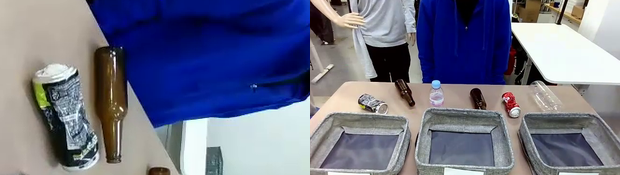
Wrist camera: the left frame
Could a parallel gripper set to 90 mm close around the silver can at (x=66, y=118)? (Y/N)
Y.
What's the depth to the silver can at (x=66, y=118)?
About 40.4 cm.
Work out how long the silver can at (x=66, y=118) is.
About 13.5 cm.
